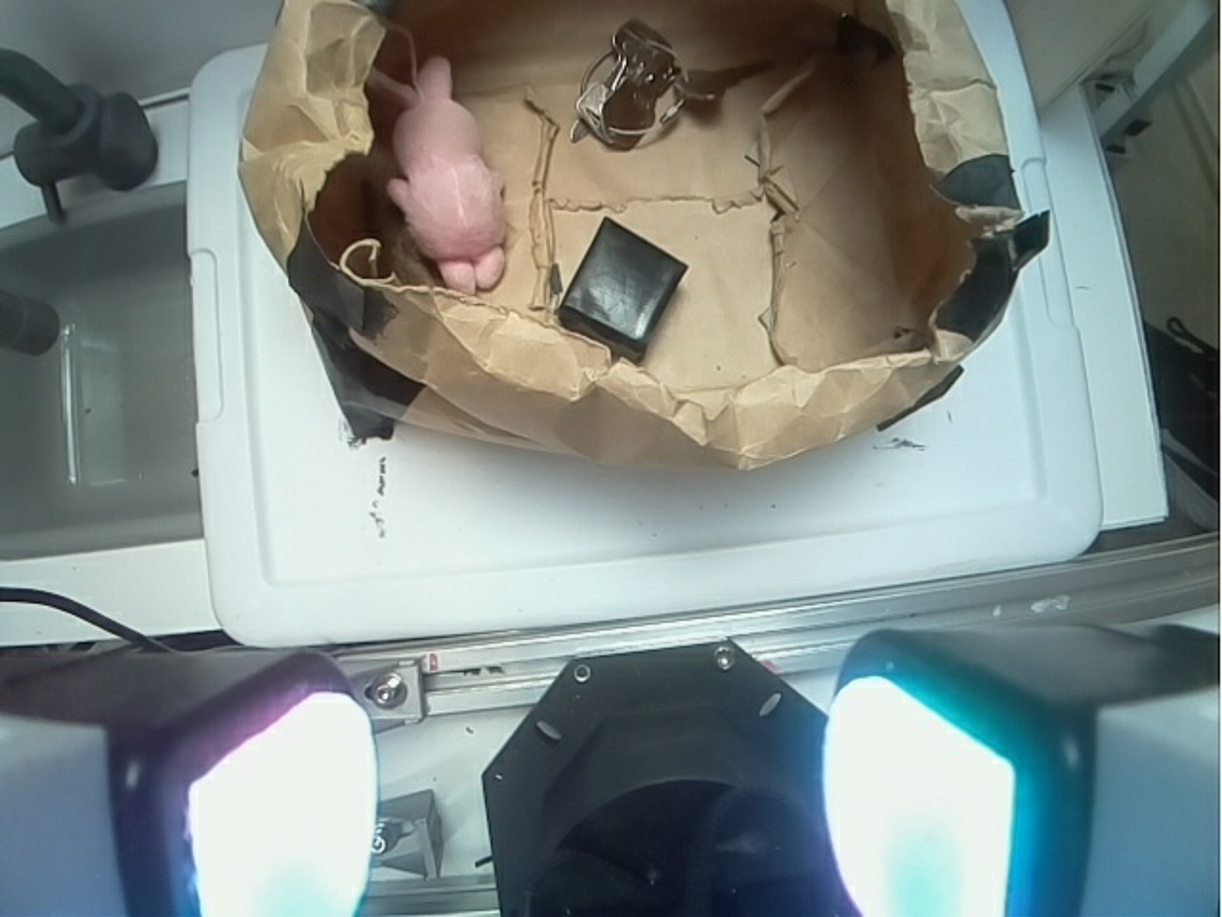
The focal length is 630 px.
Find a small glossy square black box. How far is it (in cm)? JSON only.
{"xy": [621, 287], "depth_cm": 27.2}
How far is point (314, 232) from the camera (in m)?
0.187
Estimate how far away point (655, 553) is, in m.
0.286
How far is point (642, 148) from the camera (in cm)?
29.5
